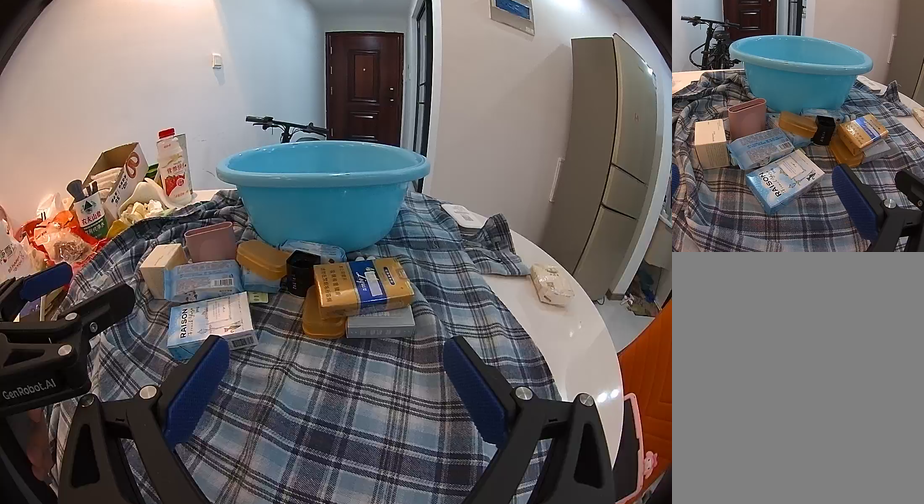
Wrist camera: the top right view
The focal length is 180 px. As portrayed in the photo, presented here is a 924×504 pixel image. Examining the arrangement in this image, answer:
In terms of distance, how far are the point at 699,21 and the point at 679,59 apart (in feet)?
1.699

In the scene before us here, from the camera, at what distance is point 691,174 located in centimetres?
17.9

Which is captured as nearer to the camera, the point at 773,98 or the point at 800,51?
the point at 773,98

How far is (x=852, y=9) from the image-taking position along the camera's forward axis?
4.485ft

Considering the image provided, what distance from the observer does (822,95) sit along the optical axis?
0.302 m

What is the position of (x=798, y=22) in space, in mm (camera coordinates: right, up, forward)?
(78, 1429, 2250)

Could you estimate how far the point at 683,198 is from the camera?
0.167 m

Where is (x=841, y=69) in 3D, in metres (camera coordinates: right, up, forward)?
(0.066, 0.079, 0.250)

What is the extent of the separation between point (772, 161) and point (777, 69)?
12.6 cm

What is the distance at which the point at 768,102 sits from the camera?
332 mm

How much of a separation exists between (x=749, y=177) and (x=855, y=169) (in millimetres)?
161

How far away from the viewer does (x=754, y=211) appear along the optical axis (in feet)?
0.627

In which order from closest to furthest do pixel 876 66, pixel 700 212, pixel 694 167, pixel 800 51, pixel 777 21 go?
1. pixel 700 212
2. pixel 694 167
3. pixel 800 51
4. pixel 876 66
5. pixel 777 21

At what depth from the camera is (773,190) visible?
0.654 feet

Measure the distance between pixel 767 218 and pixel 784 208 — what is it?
24 millimetres

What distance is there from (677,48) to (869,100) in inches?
63.48

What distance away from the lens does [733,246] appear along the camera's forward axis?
14.3cm

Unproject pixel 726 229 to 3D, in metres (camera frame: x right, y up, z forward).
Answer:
(-0.070, -0.116, 0.165)

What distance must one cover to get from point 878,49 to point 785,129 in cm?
181.9

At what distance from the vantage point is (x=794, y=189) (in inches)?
8.07

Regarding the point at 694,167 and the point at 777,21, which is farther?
the point at 777,21

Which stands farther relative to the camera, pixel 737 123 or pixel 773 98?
pixel 773 98

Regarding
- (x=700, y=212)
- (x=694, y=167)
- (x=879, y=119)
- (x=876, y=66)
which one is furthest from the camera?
(x=876, y=66)
